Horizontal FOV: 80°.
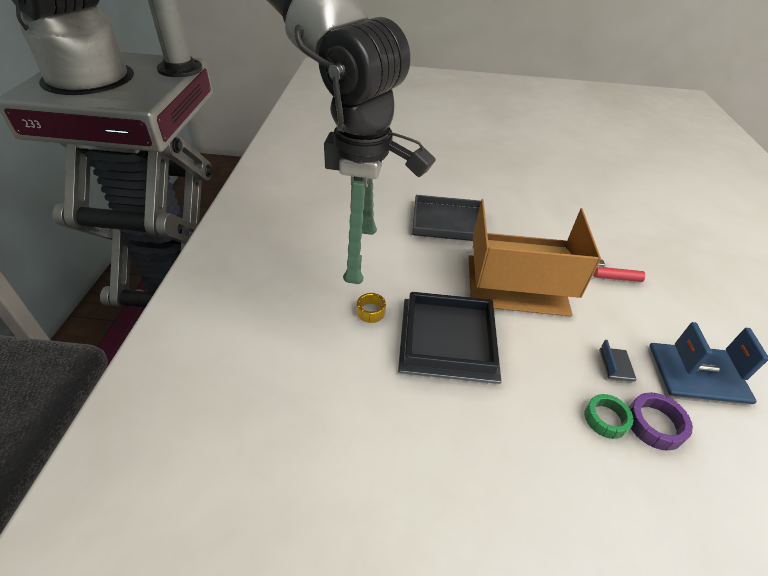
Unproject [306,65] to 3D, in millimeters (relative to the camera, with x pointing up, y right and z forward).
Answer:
(790, -275, 1636)

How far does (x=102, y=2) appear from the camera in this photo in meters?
1.792

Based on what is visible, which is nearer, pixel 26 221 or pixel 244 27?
pixel 26 221

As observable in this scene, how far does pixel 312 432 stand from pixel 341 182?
646 mm

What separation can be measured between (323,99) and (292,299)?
0.866 m

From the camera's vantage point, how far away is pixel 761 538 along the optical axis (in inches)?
22.39

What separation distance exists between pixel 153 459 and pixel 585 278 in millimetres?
691

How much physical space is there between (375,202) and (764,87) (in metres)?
2.267

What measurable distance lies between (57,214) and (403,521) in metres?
0.993

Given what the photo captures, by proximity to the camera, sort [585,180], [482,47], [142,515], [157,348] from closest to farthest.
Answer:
[142,515] < [157,348] < [585,180] < [482,47]

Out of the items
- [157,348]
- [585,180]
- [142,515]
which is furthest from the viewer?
[585,180]

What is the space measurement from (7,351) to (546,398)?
3.561 ft

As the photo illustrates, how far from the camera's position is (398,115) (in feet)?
4.526

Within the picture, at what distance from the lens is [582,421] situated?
2.208 feet

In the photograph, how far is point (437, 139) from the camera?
50.45 inches

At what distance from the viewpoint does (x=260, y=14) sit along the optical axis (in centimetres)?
216.2

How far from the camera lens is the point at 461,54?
2.201 metres

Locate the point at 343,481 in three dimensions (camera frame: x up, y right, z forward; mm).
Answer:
(-249, -52, 594)

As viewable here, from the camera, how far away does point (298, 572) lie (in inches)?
20.44

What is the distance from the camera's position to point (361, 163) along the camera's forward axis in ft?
1.771

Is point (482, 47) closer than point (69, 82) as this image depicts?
No

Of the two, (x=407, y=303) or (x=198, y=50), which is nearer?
(x=407, y=303)

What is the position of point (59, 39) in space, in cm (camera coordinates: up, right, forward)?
(43.5, -56.8, 80.7)
